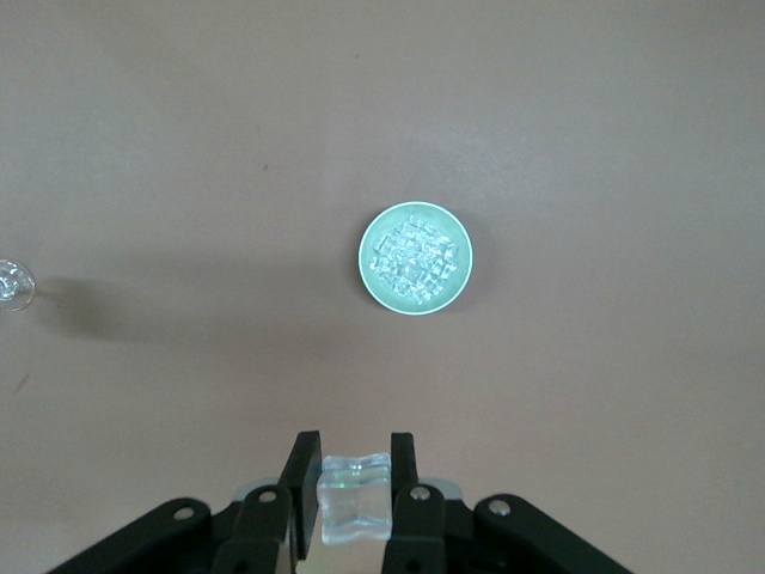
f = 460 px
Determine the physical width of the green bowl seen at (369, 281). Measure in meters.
I'd say 0.139 m.
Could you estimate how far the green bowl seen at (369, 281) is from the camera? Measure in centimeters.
Maybe 57.3 cm.
